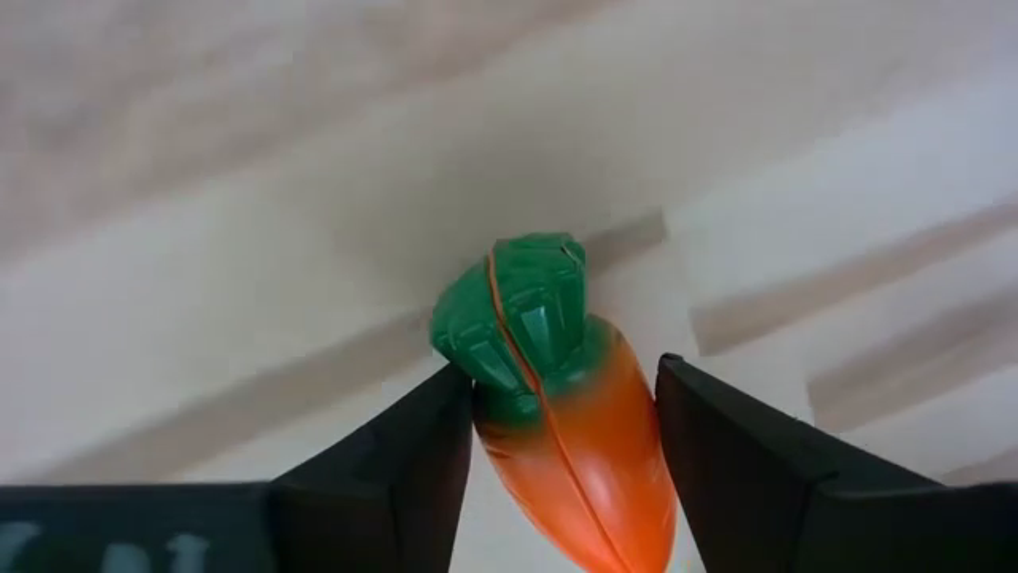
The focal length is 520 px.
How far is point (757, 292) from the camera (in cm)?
13.1
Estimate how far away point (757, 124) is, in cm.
11.6
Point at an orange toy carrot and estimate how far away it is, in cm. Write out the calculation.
Pixel: (563, 405)
Edges: (487, 451), (642, 376)
Size in the image = √((642 - 487)² + (451 - 376)²) = 172 px
Actual size ≈ 3.4 cm
Distance from the camera = focal length · actual size / size in the image = 520 · 3.4 / 172 = 10.3 cm
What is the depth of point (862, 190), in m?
0.125
